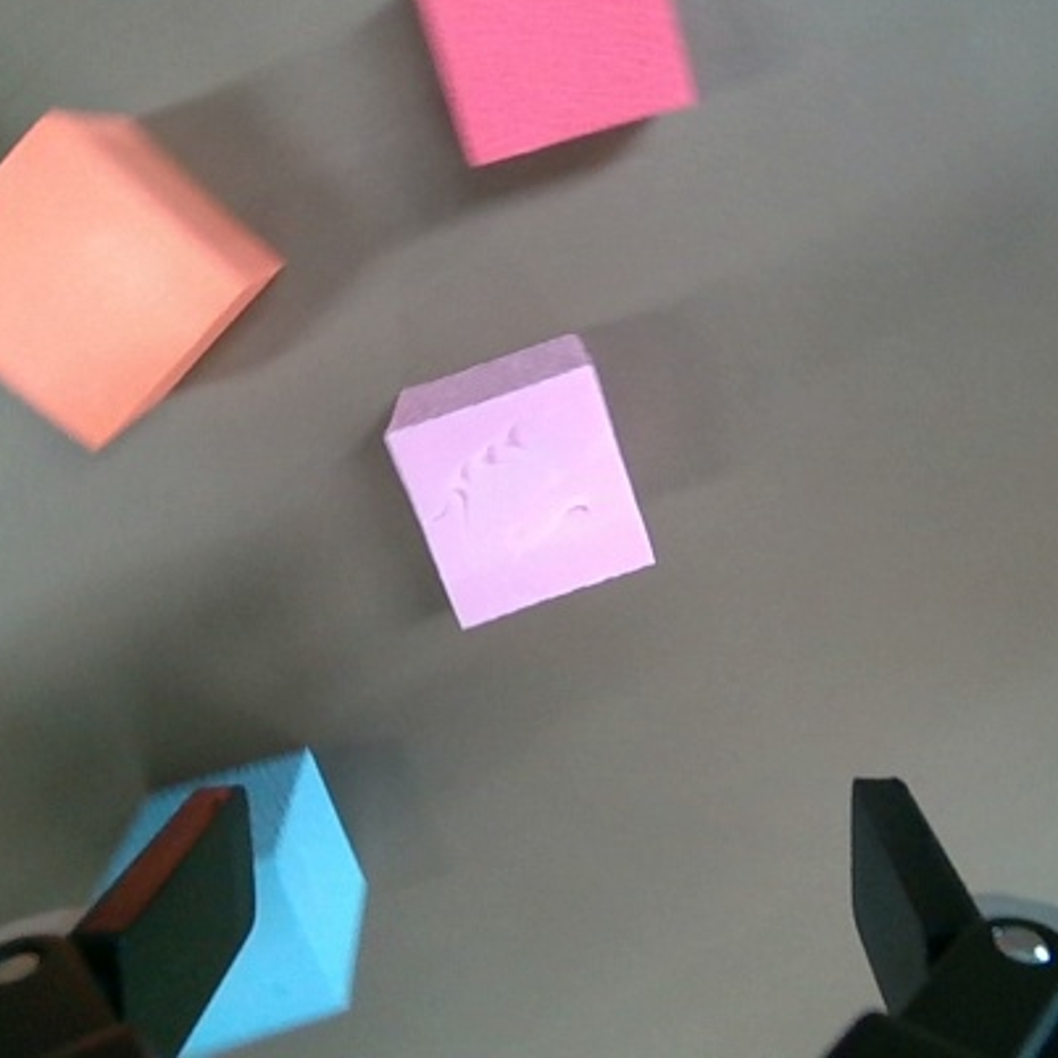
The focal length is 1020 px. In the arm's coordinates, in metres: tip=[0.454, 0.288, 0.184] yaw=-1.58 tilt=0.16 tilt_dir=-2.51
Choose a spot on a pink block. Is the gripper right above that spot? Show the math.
Pink block: pixel (503, 451)
Where the gripper would land: (531, 529)
Gap right in the picture ≈ -0.007 m
Gap up in the picture ≈ 0.024 m
Picture right, in the arm's axes = (cos(yaw), sin(yaw)) = (cos(-1.58), sin(-1.58)) = (-0.009, -1.000)
Picture up, in the arm's axes = (-sin(yaw), cos(yaw)) = (1.000, -0.009)
Move = gap right · picture right + gap up · picture up = -0.007 · (-0.009, -1.000) + 0.024 · (1.000, -0.009) = (0.024, 0.007) m
Target = tip + move = (0.454, 0.288) + (0.024, 0.007) = (0.478, 0.295) m
Distance to move = √(0.024² + 0.007²) = 0.025 m
Lined up (within 0.02 m)? 0.025 ≥ 0.02, so no
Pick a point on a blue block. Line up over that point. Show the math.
Blue block: pixel (288, 980)
Where the gripper would land: (531, 529)
Gap right in the picture ≈ -0.081 m
Gap up in the picture ≈ -0.142 m
Picture right, in the arm's axes = (cos(yaw), sin(yaw)) = (cos(-1.58), sin(-1.58)) = (-0.009, -1.000)
Picture up, in the arm's axes = (-sin(yaw), cos(yaw)) = (1.000, -0.009)
Move = gap right · picture right + gap up · picture up = -0.081 · (-0.009, -1.000) + (-0.142) · (1.000, -0.009) = (-0.141, 0.082) m
Target = tip + move = (0.454, 0.288) + (-0.141, 0.082) = (0.313, 0.370) m
Distance to move = √((-0.141)² + 0.082²) = 0.163 m
Lined up to begin with (within 0.02 m)? 0.163 ≥ 0.02, so no
